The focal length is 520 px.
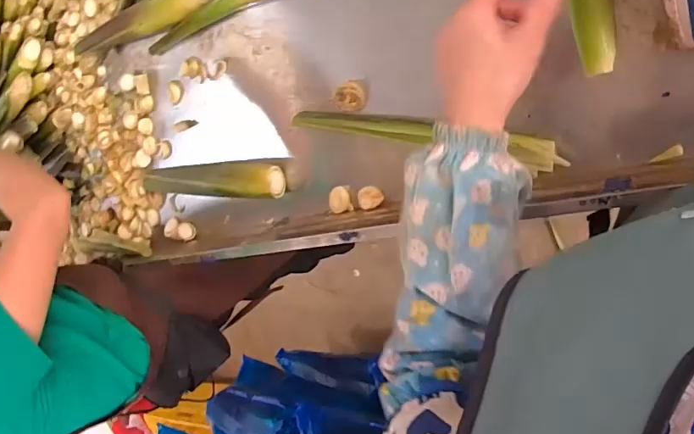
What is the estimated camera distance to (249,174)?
0.663 meters

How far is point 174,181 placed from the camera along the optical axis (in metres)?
0.757

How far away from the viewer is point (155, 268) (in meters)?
0.786

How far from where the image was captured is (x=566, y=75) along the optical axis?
0.446 m

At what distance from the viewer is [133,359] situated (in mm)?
737

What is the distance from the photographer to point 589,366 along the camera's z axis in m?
0.179

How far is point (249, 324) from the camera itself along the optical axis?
2.006 m

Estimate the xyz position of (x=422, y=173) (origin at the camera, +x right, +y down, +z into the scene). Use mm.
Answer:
(53, -30, 359)

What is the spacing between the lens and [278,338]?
6.376 feet

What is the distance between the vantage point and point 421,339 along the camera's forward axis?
0.367 metres

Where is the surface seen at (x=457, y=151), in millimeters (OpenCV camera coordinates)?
(74, -44, 345)
